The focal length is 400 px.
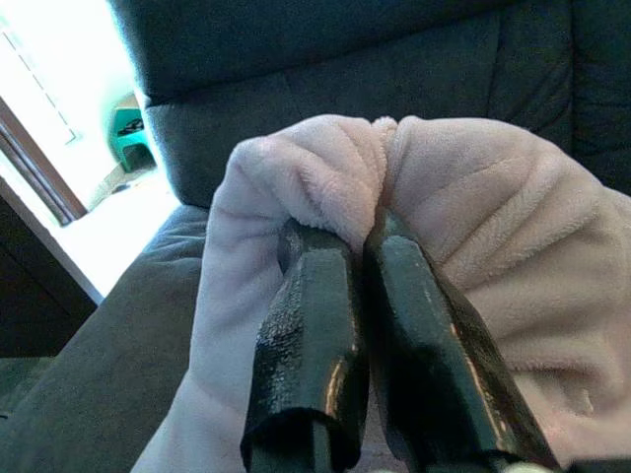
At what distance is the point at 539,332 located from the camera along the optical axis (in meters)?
0.093

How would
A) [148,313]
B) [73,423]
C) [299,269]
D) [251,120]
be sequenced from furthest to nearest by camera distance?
[251,120] → [148,313] → [73,423] → [299,269]

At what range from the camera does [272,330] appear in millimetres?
60

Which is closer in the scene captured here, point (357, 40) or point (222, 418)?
point (222, 418)

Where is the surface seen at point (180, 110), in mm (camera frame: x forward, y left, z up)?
(636, 206, 197)

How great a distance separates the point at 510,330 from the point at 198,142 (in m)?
0.604

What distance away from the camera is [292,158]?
88 mm

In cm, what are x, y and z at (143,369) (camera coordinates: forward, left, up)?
(40.8, 17.0, -14.0)

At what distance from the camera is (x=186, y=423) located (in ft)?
0.369

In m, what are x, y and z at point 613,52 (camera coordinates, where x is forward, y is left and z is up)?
(0.523, -0.409, 0.242)

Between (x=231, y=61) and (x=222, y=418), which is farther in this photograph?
(x=231, y=61)

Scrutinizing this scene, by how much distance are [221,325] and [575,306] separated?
0.092 metres

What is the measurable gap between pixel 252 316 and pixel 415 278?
5.9cm

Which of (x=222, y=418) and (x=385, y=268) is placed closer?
(x=385, y=268)

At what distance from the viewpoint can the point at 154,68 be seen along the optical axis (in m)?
0.616

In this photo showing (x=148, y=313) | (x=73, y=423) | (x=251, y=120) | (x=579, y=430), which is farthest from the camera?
(x=251, y=120)

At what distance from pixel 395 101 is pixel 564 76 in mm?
235

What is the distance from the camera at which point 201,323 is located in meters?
0.118

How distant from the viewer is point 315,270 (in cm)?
6.5

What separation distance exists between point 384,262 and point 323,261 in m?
0.011

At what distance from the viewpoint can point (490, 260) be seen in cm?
9.4

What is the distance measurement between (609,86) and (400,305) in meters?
0.655

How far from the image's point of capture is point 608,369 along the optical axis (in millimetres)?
91
